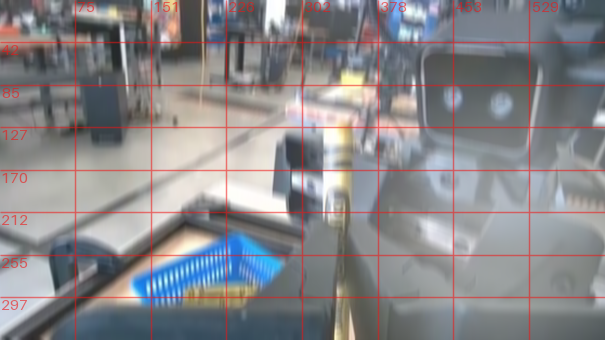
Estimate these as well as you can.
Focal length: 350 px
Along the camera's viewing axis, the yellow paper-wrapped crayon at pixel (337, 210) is 0.10 m out.
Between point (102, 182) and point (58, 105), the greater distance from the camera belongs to point (58, 105).
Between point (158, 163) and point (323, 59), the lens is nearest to point (158, 163).
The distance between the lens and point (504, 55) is 0.12 m.
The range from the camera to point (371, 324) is 0.07 m.
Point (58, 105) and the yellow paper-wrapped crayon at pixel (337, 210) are 4.33 m apart.
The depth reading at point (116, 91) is 3.10 m.
